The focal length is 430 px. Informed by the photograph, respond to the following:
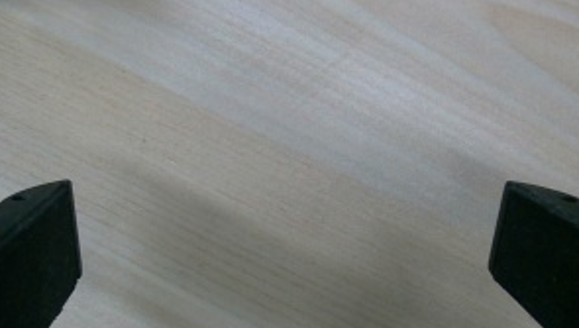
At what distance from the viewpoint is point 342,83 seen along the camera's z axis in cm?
12.6

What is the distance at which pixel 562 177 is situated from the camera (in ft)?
0.419

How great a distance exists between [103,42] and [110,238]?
58mm

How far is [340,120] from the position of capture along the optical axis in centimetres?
12.4

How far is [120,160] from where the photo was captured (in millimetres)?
117

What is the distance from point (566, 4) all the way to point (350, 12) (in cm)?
6.5

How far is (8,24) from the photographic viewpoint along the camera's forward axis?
120 mm

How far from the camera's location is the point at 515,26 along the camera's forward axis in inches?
5.25

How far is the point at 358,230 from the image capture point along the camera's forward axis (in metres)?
0.120

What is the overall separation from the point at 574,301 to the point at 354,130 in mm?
65

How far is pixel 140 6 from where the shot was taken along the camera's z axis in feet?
0.407

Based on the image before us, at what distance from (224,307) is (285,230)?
26mm

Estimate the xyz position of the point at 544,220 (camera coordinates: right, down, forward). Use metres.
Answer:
(0.045, 0.010, 0.080)

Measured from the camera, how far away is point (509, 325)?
0.394ft

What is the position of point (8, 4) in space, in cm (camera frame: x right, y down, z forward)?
(-8.5, -4.8, 12.1)

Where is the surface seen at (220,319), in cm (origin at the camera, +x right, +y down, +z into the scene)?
(-1.9, 4.2, 11.3)

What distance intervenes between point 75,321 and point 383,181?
9.3 centimetres
